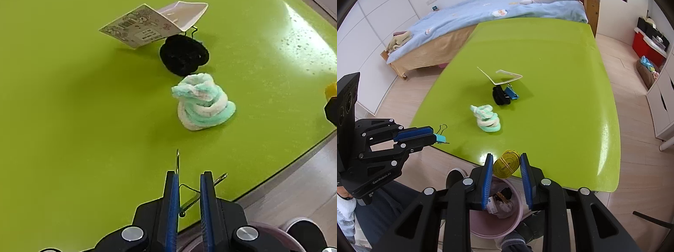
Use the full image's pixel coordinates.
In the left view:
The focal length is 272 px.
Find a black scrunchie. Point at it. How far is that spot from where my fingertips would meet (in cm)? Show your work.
Where the fingertips would meet: pixel (189, 186), depth ≈ 13.1 cm
Black scrunchie: pixel (184, 54), depth ≈ 20.7 cm
Forward = object depth - fingertip depth = 20.7 - 13.1 = 7.6 cm
Right of the fingertips ≈ -0.4 cm
Down from the fingertips ≈ -8.1 cm
Distance = sqrt(forward^2 + right^2 + down^2) = sqrt(7.6^2 + (-0.4)^2 + (-8.1)^2) = 11.1 cm
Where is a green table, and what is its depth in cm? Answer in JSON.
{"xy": [45, 81], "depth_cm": 21.4}
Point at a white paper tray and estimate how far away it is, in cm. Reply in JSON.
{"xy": [184, 13], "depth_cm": 19.8}
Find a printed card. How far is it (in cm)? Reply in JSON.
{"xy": [138, 26], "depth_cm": 19.6}
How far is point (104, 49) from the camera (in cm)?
23.7
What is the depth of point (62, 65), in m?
0.224
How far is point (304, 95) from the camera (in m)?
0.228
